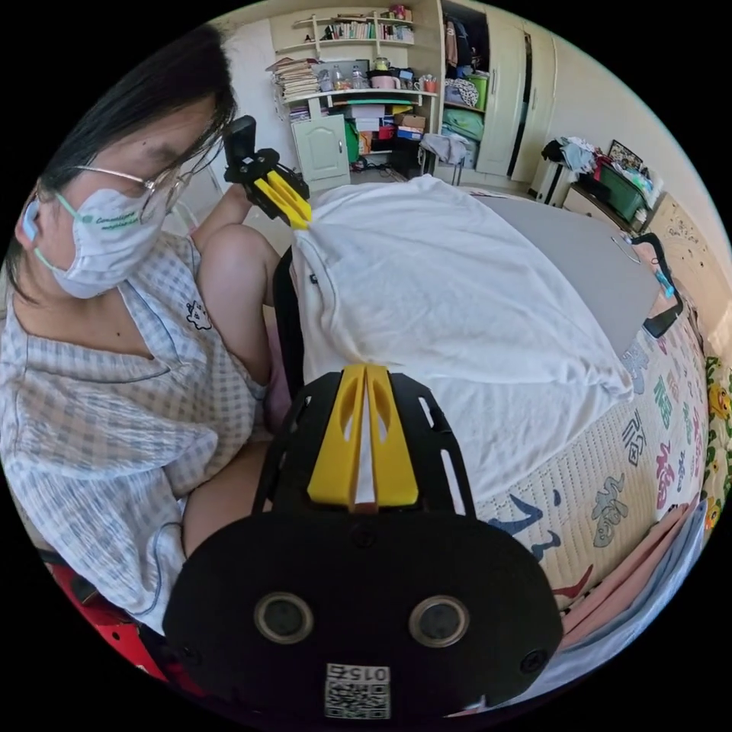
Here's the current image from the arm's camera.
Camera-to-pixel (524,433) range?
Depth: 154 millimetres.

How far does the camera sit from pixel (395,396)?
Close to 96 millimetres.

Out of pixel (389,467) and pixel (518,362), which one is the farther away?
pixel (518,362)

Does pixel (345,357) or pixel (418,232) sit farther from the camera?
I think pixel (418,232).

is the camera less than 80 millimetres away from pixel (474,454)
no

